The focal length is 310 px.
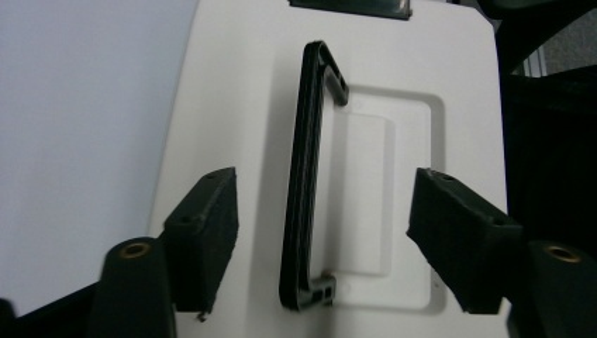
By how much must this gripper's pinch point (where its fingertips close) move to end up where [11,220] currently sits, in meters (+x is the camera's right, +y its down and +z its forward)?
(-0.275, 0.040, 0.168)

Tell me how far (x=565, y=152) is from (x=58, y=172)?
0.54 m

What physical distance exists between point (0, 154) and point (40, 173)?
44mm

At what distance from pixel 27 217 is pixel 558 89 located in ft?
1.97

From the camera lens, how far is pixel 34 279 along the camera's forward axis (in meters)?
0.27

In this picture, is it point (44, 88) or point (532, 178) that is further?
point (532, 178)

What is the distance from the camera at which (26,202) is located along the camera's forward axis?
0.29 metres

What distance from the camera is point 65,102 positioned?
310 mm

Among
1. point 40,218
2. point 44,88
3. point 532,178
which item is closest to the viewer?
point 40,218

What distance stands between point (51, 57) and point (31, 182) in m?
0.13

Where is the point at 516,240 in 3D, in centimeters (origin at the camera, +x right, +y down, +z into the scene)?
(5.0, 1.6, 7.0)

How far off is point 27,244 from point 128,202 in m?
0.09

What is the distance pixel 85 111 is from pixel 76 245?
5.22 inches

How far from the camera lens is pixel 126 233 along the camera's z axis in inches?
11.24

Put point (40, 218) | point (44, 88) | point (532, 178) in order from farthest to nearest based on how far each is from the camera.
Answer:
point (532, 178), point (44, 88), point (40, 218)

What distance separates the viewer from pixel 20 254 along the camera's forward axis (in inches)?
10.77

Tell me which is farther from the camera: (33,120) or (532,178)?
(532,178)

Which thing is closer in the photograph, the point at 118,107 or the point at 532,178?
the point at 118,107

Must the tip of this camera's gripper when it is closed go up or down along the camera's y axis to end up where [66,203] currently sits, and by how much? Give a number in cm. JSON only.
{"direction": "down", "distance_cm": 2.5}

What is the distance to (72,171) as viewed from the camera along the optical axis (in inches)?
11.63

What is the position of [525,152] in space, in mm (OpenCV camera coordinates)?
(281, -20, 375)

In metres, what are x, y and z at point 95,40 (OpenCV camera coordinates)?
(-0.218, -0.138, 0.324)

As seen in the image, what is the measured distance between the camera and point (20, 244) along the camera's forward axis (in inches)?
10.86

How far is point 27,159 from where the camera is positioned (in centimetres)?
29.5

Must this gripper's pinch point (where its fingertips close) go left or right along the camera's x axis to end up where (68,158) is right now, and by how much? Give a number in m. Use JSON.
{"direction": "left", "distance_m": 0.236}

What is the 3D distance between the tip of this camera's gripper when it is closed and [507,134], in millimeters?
395

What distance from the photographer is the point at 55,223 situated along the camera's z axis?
28.3 cm
